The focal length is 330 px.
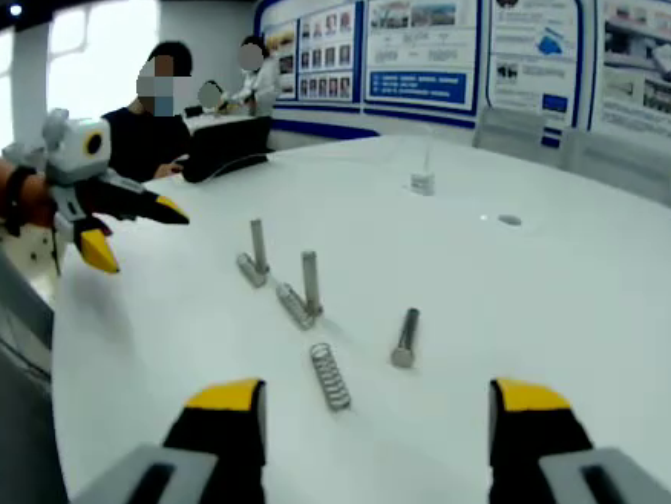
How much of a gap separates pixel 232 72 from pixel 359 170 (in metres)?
4.527

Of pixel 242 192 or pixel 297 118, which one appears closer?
pixel 242 192

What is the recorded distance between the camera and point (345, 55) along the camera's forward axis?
2.807m

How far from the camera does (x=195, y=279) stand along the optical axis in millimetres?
325

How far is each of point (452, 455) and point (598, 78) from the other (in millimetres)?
2169

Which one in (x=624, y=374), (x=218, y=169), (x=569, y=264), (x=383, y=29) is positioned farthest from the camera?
(x=383, y=29)

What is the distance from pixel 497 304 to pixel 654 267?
0.309 metres

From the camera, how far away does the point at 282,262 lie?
35.4 centimetres

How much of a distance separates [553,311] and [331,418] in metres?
0.226

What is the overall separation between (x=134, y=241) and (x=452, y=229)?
1.513 feet

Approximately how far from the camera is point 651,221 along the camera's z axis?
1.461 ft

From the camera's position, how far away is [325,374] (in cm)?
20.9

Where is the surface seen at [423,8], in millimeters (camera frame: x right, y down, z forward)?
(640, -1950, 1965)

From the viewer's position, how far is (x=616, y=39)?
1012 mm

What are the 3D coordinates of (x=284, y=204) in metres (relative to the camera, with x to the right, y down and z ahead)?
(-0.084, -0.076, 0.517)

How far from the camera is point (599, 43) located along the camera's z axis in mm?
1117

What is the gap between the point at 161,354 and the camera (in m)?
0.227

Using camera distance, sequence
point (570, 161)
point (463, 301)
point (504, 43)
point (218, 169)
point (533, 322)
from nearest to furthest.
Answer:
point (533, 322) < point (463, 301) < point (218, 169) < point (570, 161) < point (504, 43)

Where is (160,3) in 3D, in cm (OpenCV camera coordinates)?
(-259.2, -328.2, 294.4)

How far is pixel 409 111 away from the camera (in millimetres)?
2493

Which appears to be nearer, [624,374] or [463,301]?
[624,374]

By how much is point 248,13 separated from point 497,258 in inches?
207.80

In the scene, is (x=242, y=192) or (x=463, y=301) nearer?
(x=463, y=301)
